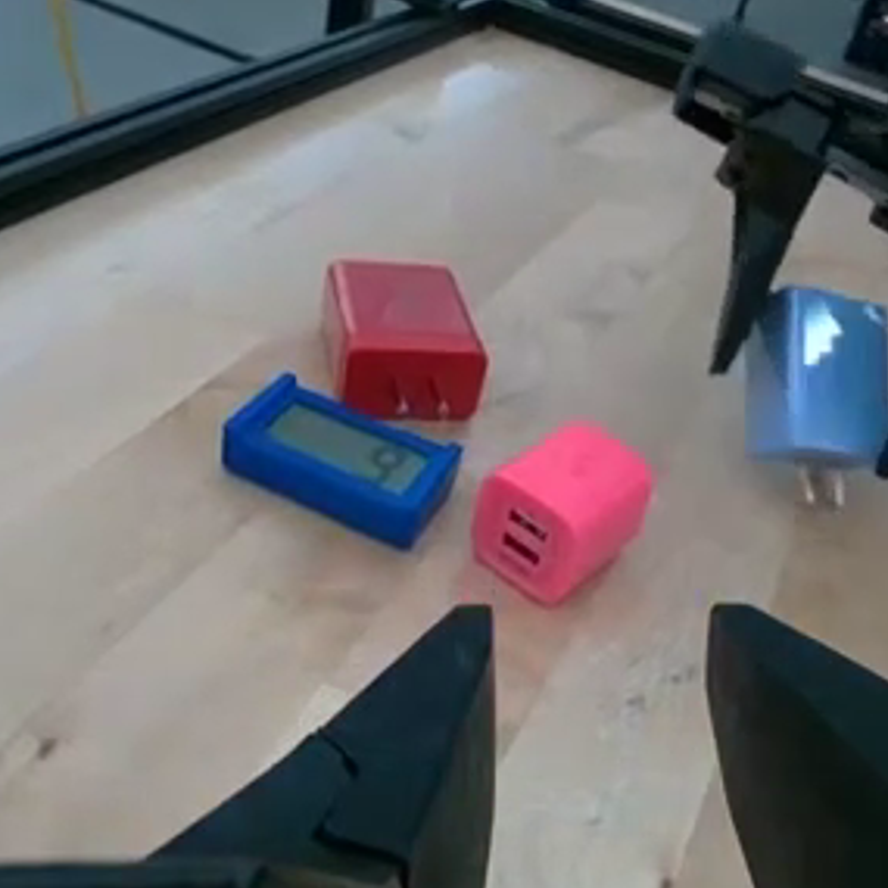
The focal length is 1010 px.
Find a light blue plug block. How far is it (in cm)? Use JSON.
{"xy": [817, 375], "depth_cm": 33.0}
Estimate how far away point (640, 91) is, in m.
0.65
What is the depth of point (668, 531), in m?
0.32
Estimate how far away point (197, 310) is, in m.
0.36
